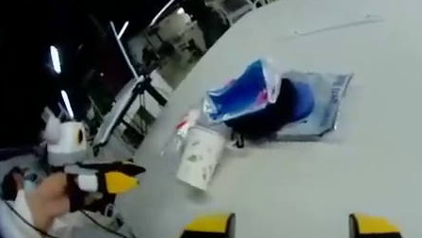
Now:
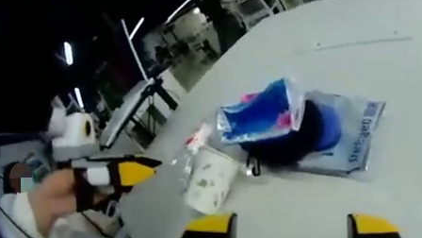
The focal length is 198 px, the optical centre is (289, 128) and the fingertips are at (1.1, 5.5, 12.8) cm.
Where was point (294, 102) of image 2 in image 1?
[271, 79]
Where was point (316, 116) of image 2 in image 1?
[292, 92]
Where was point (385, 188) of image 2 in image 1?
[353, 149]
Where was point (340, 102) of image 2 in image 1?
[313, 79]
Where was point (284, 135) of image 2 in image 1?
[263, 109]
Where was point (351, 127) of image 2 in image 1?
[323, 97]
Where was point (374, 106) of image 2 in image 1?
[342, 78]
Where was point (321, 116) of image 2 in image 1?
[296, 92]
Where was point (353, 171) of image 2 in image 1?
[324, 133]
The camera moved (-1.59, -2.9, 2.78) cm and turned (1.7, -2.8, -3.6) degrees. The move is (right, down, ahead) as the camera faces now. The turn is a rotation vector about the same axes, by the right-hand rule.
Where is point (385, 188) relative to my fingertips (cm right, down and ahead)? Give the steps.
In image 1: (353, 149)
Lens distortion: too large to triangulate
Depth ~ 18.3 cm
Right of the camera ~ 10.1 cm
Down from the camera ~ 6.3 cm
From the fingertips = (right, down, depth) - fingertips = (10.1, 6.3, 18.3) - (1.1, 5.5, 12.8) = (9.0, 0.8, 5.5) cm
Between the fingers? no
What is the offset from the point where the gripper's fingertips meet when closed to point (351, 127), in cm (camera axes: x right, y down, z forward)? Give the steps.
In image 1: (323, 97)
Lens distortion: small
Without the rotation = (323, 97) rotated by (-1.7, 2.8, 3.6) degrees = (335, 105)
Shift in y = 105 - 127 = -22 px
Pixels from centre = 105 - 128 = -23 px
Depth = (focal length * move down - pixels from centre * move ahead) / shift = (198 * (-2.9) - (-23) * 2.78) / (-22) = (-574.2 - (-63.94)) / (-22) = -510.26 / (-22) = 23.2 cm
Right of the camera ~ 7.6 cm
Down from the camera ~ -0.2 cm
From the fingertips = (right, down, depth) - fingertips = (7.6, -0.2, 23.2) - (1.1, 5.5, 12.8) = (6.5, -5.7, 10.4) cm
Between the fingers? no
